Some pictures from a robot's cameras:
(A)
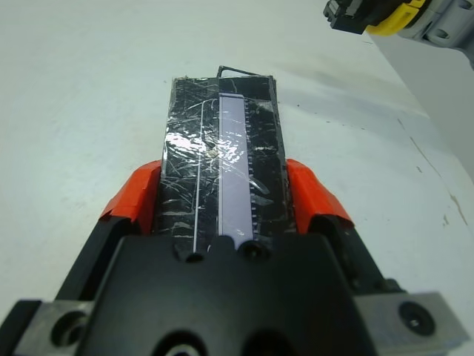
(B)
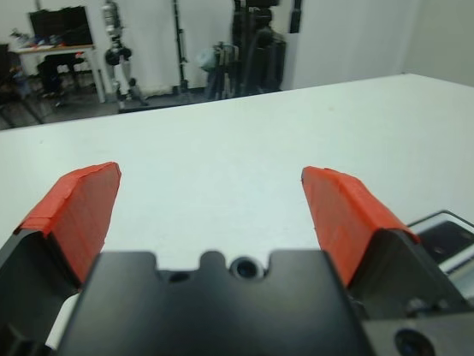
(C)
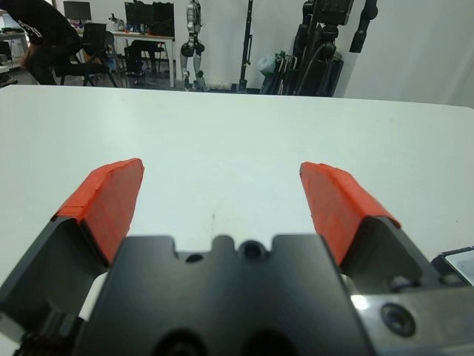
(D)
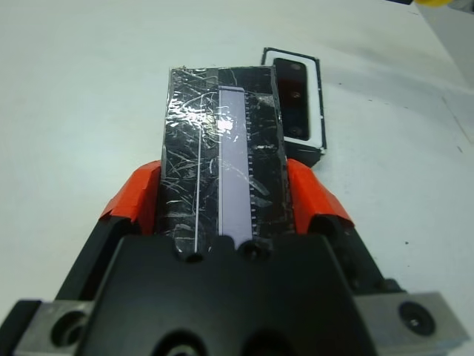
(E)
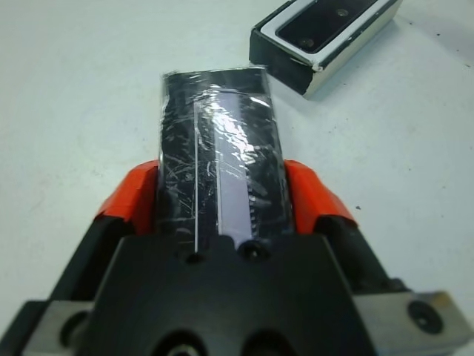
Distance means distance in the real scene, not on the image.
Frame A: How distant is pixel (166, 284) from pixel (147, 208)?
About 1.9 in
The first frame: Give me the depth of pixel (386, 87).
About 11.6 in
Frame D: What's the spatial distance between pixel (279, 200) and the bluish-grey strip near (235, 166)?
About 1.0 in
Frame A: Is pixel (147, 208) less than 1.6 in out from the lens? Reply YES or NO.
NO
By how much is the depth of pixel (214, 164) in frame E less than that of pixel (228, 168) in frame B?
10.8 in
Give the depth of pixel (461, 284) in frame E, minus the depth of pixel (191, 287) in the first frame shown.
1.9 in
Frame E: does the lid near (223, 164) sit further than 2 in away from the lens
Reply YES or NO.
YES
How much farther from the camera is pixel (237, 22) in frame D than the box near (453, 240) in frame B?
1.5 in
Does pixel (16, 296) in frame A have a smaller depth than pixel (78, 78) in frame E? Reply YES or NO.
YES
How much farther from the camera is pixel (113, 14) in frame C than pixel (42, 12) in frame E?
121.5 in
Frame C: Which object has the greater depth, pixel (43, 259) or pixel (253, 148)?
Pixel (253, 148)
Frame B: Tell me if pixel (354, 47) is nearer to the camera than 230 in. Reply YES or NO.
YES
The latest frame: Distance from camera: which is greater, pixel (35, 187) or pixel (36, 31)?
Pixel (36, 31)
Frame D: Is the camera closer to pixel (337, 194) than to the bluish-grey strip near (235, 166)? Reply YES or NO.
NO
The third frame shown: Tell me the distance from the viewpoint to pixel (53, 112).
About 15.6 in
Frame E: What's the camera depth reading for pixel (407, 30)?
About 6.2 in
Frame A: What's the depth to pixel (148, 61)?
About 8.3 in
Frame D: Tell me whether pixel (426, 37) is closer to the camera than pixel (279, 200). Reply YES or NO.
NO
